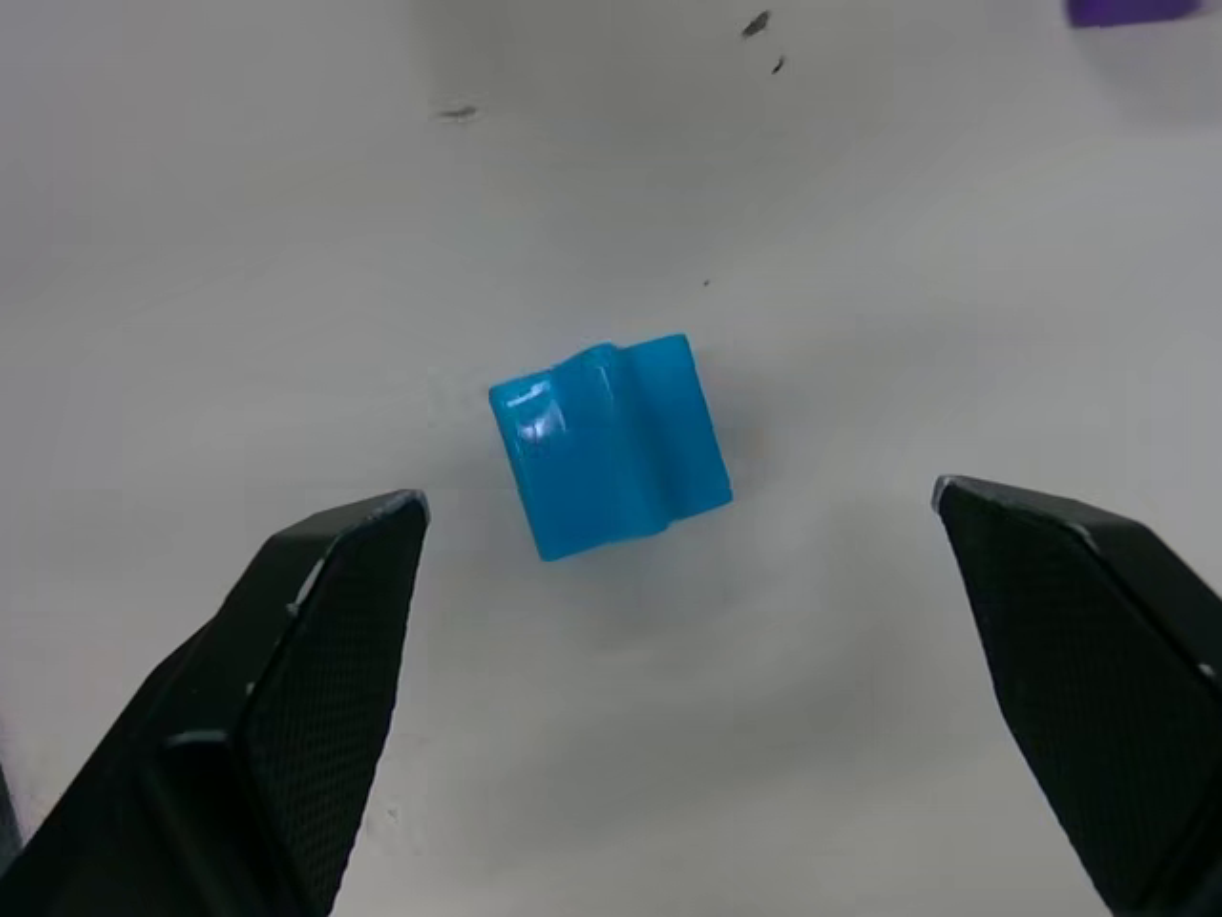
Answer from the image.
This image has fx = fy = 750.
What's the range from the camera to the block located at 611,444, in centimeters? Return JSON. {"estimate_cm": 11.5}
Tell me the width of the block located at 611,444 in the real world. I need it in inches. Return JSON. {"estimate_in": 1.3}
